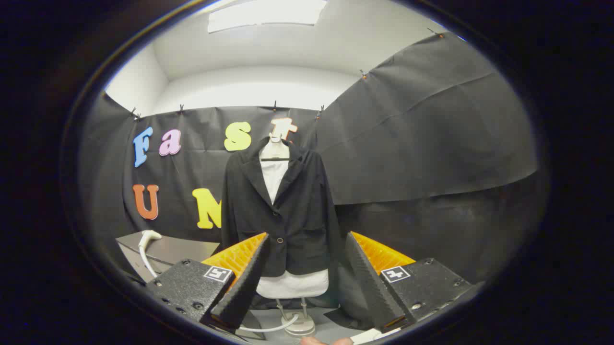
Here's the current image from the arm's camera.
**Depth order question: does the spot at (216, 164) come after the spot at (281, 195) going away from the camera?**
yes

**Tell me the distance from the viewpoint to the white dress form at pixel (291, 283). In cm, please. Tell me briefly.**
It's roughly 45.9 cm from the lens.

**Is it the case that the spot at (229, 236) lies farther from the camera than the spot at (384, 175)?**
no

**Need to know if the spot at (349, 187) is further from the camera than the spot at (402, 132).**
yes

